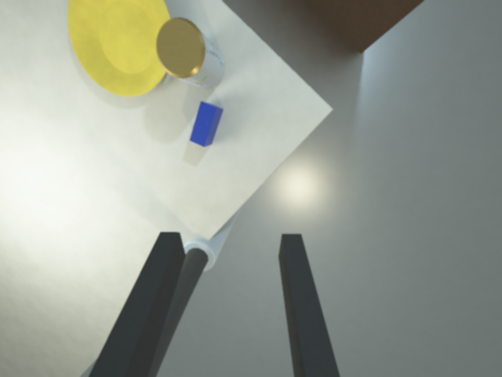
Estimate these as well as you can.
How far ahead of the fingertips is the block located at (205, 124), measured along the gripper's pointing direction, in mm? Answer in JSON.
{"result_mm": 288}
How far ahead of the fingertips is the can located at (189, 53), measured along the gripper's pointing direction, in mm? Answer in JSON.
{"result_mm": 252}
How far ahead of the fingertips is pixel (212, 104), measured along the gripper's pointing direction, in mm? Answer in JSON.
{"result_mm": 342}
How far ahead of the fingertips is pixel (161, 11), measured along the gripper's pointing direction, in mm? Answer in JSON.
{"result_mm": 375}
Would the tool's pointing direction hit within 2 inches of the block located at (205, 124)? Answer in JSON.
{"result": false}
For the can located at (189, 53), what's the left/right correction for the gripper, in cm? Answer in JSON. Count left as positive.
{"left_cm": 7.4}
